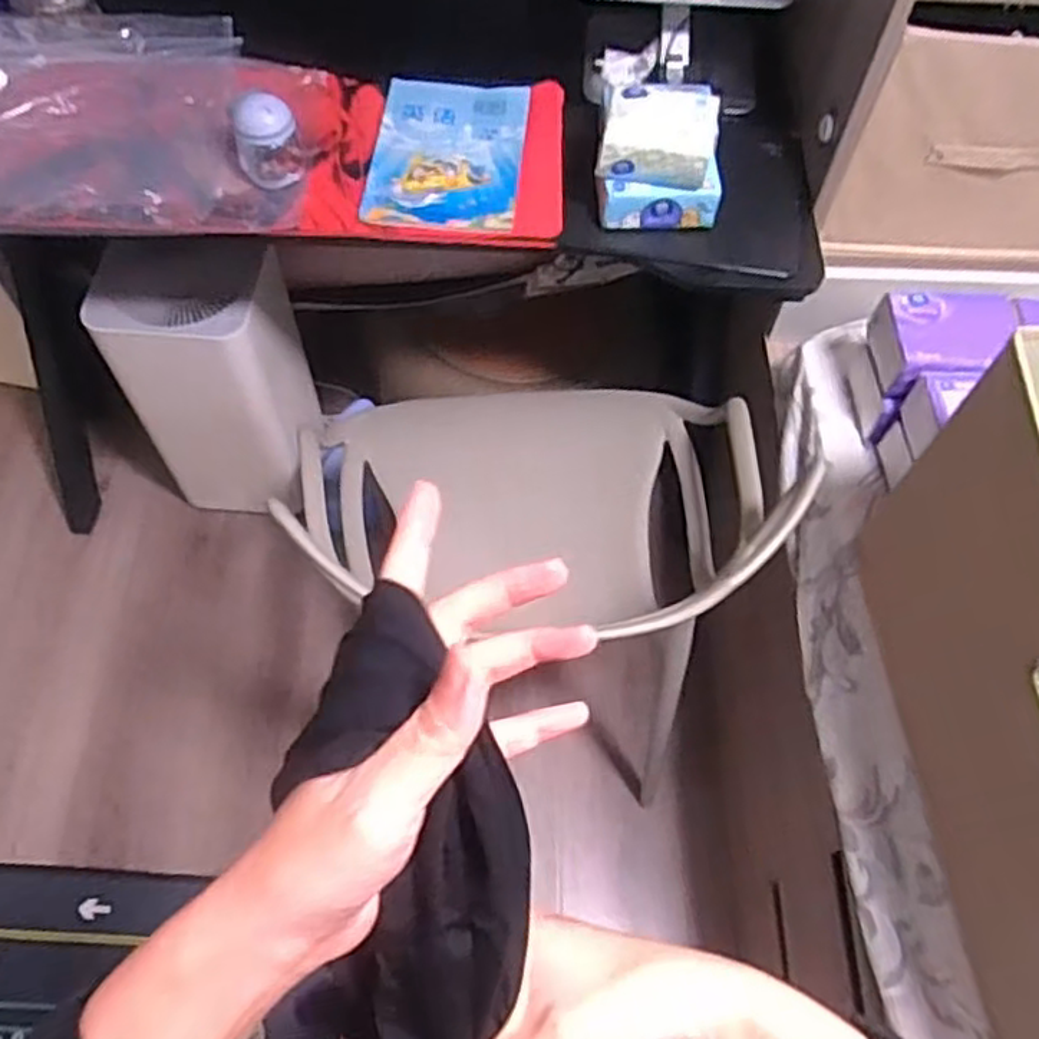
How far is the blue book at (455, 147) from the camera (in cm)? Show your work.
Opposite edges: (371, 157), (522, 157)
Physical span ~ 19.2 cm
Span in the image = 522 - 371 = 151 px
Focal length ~ 890 px
Depth = focal length * physical span / span in the image = 890 * 19.2 / 151 = 113.2 cm
